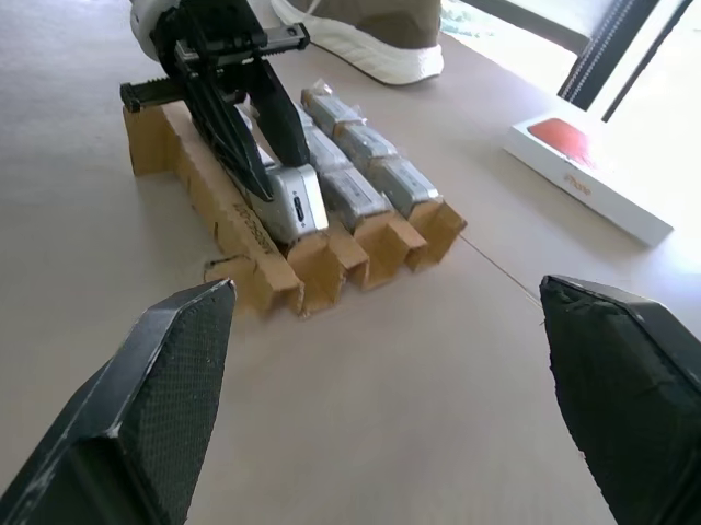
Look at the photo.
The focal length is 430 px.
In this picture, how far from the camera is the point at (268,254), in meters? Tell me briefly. The point at (268,254) is at a depth of 0.226 m.
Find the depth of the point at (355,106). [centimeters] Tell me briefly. The point at (355,106) is at a depth of 43.5 cm.
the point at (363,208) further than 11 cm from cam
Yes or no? yes
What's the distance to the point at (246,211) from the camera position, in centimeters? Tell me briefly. The distance between the lens and the point at (246,211) is 24.4 cm.
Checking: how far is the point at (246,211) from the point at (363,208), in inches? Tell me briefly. Going straight from the point at (246,211) to the point at (363,208) covers 2.6 in.
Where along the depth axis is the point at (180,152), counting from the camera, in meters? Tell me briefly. The camera is separated from the point at (180,152) by 0.275 m.
